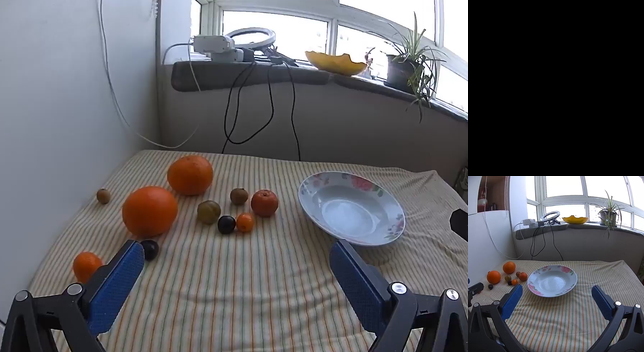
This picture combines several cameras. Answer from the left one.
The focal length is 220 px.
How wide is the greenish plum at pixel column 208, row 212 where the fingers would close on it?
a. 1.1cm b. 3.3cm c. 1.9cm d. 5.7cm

b.

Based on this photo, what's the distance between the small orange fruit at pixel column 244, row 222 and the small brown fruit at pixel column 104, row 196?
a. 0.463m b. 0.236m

b.

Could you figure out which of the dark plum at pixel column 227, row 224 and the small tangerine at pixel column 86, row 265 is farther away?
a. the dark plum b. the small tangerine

a.

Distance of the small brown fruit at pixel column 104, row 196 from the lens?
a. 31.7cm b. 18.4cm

a.

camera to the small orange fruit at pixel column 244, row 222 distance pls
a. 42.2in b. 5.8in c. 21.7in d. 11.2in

d.

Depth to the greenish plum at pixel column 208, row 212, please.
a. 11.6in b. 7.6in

a.

